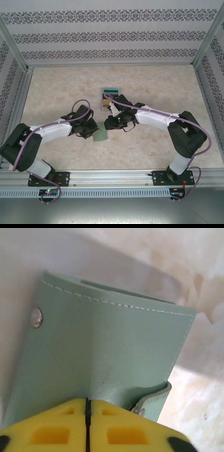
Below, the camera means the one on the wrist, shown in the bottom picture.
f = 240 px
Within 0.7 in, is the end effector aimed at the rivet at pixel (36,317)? no
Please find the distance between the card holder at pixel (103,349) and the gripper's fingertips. 1.0 in
